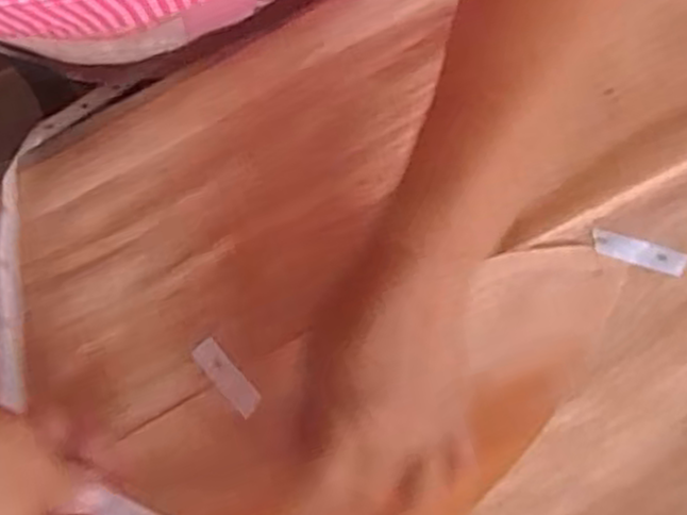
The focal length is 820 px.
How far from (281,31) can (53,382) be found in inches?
8.97

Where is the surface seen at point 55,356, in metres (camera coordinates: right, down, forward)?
(-0.149, 0.048, 0.445)

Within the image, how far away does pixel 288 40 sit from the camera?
18.57 inches

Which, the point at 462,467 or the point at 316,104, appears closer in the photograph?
the point at 462,467

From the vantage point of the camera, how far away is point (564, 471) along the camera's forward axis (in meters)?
0.44

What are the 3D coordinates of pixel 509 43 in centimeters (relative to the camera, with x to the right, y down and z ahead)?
(6.9, -8.9, 32.6)

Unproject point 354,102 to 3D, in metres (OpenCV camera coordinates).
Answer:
(0.007, -0.090, 0.461)

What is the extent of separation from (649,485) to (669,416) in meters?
0.04

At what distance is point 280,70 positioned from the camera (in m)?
0.47

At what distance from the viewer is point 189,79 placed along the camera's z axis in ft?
1.56

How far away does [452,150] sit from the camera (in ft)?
1.14

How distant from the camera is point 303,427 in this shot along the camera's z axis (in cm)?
38.1

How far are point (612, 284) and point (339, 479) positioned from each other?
181 mm

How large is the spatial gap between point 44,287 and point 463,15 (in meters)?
0.27

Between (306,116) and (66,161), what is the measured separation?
139 millimetres

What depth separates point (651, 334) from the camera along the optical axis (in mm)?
440

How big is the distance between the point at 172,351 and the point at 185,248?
0.06 meters

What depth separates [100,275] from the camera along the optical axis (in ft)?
1.50

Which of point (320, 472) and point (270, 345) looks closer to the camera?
point (320, 472)

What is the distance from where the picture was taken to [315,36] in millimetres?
470
